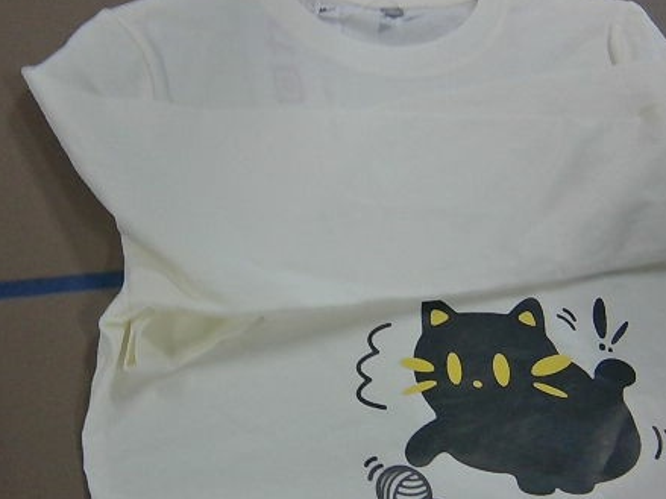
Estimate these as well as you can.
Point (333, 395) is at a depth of 15.5 inches.
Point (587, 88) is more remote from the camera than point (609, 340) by 3.4 inches.
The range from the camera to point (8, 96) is 16.2 inches.
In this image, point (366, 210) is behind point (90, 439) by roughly 3.9 inches.
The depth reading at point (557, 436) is 16.6 inches.
